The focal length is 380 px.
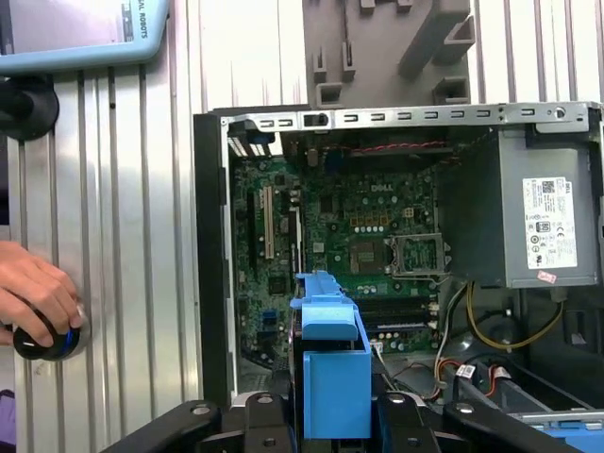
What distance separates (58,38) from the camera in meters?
0.455

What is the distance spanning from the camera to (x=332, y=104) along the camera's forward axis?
0.463 m

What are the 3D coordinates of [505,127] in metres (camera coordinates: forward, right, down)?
(0.316, 0.175, -0.088)

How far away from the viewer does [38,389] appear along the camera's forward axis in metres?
0.473

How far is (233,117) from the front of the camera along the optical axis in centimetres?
30.9

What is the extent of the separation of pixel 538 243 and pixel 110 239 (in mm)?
473

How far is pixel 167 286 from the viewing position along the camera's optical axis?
47.5 centimetres

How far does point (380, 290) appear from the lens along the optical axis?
456 millimetres

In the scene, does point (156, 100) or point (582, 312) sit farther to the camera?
point (156, 100)

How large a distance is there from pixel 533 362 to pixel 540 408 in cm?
11.6

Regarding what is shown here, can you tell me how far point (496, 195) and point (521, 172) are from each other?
0.027 m

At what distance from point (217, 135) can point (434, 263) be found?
0.295m

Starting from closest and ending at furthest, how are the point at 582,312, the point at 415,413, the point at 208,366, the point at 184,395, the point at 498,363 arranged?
the point at 415,413 < the point at 208,366 < the point at 582,312 < the point at 498,363 < the point at 184,395

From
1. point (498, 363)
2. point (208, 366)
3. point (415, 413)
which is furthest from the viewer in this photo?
point (498, 363)

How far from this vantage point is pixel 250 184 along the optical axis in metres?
0.459

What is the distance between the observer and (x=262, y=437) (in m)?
0.091

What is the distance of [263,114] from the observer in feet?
0.996

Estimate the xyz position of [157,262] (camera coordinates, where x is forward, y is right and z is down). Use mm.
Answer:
(476, -182, 41)

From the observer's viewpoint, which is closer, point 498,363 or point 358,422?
point 358,422

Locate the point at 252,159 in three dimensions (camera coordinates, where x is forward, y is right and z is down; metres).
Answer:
(0.458, -0.058, -0.088)

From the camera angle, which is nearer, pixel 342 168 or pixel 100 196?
pixel 342 168

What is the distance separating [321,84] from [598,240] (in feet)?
1.033

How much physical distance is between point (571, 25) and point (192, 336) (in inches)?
25.01
